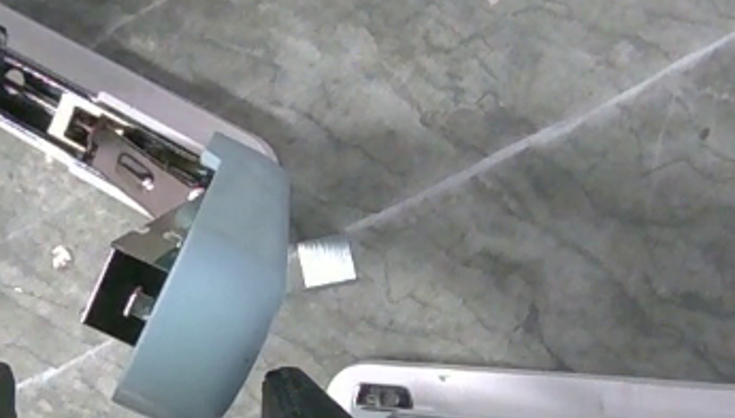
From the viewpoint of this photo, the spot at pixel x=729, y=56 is 213 millimeters away.
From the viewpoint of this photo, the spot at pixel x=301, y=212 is 234 millimeters away.
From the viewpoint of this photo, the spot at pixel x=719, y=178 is 214 millimeters away.
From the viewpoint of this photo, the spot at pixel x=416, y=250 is 229 millimeters away.
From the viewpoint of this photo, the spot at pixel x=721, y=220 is 215 millimeters away.
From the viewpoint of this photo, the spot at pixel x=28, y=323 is 254 millimeters away.
